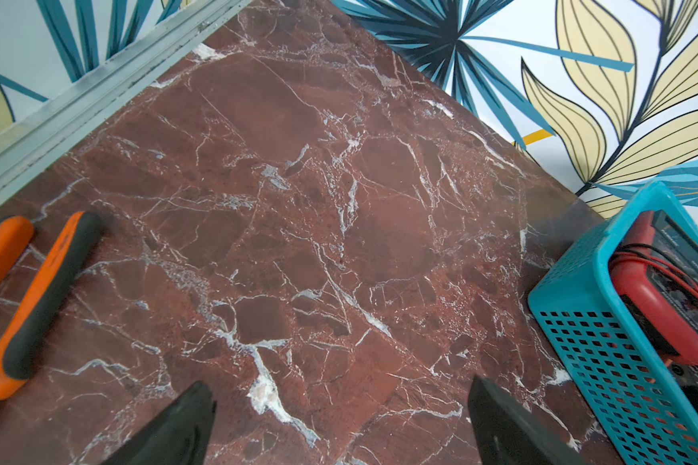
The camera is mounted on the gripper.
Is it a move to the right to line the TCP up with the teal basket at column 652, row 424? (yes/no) yes
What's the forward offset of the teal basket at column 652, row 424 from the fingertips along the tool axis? about 3.7 inches
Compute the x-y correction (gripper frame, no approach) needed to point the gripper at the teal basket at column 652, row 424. right by 12.0 inches and down by 7.2 inches
